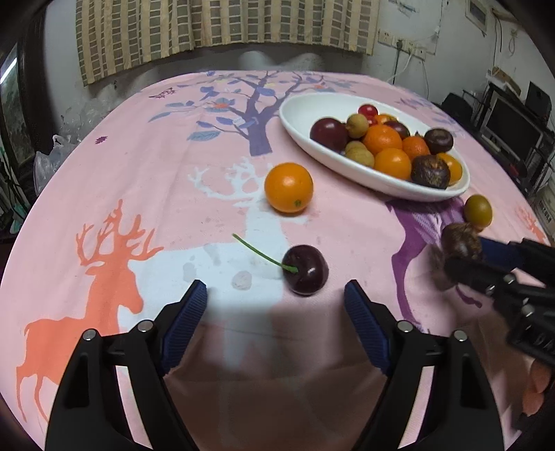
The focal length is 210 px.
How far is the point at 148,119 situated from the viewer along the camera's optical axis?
282 mm

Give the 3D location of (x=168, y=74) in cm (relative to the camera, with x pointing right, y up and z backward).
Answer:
(-51.2, 74.2, -73.4)

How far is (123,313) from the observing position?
4.18 inches

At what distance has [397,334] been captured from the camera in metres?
0.066

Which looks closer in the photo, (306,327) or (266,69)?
(306,327)

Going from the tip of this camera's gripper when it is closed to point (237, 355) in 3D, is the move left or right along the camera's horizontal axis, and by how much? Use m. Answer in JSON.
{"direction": "left", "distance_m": 0.020}

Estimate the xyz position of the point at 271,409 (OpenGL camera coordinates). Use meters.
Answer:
(-0.002, -0.094, -0.081)

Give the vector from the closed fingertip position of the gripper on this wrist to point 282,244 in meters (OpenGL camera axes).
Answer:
(0.006, 0.024, -0.017)

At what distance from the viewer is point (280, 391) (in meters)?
0.088

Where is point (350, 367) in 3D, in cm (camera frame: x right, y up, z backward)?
(4.3, -7.8, -9.6)

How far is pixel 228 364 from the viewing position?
0.096 metres

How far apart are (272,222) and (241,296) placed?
0.061 meters

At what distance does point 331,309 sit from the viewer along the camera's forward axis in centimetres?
11.9

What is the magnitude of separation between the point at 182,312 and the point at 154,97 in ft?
1.600

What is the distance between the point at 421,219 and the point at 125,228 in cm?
26.0

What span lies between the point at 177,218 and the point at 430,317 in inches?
8.05

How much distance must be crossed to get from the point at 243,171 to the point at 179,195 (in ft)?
0.212

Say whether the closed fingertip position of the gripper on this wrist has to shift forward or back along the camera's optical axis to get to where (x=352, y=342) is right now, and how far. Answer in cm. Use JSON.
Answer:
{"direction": "back", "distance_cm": 2.5}

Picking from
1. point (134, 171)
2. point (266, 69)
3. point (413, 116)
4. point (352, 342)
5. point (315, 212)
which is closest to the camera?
point (352, 342)

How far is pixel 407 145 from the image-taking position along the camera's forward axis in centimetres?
18.3

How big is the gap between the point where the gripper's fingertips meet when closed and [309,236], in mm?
44

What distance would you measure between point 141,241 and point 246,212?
0.087 m

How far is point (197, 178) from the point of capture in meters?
0.189

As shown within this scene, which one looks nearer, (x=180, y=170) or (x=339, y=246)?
(x=339, y=246)

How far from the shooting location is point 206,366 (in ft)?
0.310

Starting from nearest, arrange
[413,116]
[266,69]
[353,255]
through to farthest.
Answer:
[353,255] < [413,116] < [266,69]

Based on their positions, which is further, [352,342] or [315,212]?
[315,212]
